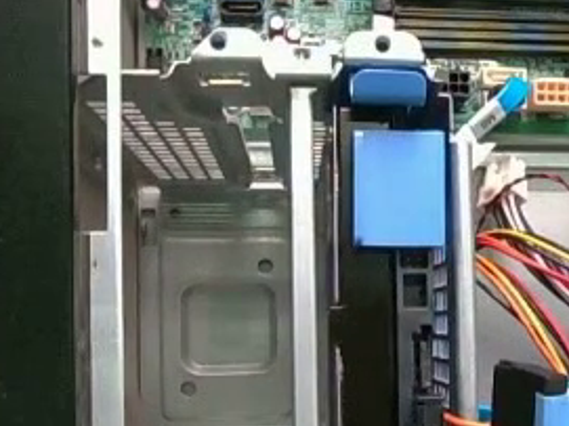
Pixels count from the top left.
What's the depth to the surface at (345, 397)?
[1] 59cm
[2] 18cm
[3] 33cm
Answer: 2
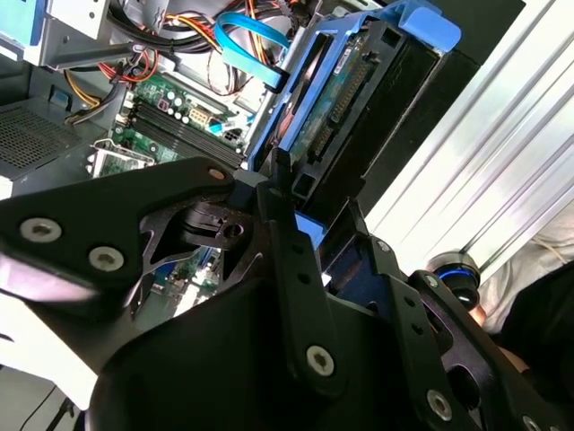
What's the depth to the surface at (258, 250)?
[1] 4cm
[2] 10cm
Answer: 2
